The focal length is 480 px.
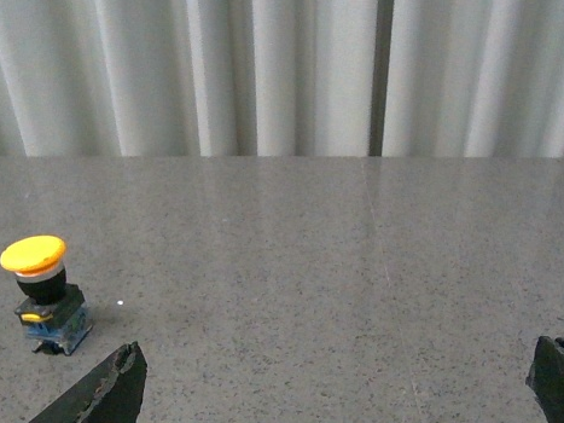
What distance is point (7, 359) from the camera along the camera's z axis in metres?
0.326

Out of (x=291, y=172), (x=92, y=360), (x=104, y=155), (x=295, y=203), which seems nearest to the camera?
(x=92, y=360)

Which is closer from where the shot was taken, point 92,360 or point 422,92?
point 92,360

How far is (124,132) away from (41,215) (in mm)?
211

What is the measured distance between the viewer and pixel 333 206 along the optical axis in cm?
54.5

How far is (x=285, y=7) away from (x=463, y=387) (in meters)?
0.509

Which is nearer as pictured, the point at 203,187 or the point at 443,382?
the point at 443,382

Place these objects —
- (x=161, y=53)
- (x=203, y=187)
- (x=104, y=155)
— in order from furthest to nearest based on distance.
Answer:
(x=104, y=155) > (x=161, y=53) > (x=203, y=187)

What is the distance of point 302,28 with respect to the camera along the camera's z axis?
25.69 inches

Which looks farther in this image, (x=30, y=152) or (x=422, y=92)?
(x=30, y=152)

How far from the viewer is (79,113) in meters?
0.725

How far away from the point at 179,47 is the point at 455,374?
56.6cm

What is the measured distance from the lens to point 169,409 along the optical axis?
286 millimetres

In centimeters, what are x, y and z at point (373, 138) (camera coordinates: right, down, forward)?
(13.2, -10.4, 70.1)

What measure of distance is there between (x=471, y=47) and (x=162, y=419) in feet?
1.923

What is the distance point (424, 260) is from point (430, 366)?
13.9 cm

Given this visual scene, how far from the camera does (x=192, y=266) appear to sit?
0.433 metres

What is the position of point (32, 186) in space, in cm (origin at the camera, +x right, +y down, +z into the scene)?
(-31.2, -3.1, 60.4)

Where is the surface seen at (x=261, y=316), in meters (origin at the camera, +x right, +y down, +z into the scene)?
(-0.016, 0.081, 0.367)

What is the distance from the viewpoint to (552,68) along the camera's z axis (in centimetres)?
65.4

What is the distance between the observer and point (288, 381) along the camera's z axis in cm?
30.5

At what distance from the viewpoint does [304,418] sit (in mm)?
278

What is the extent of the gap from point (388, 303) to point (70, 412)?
1.086 feet
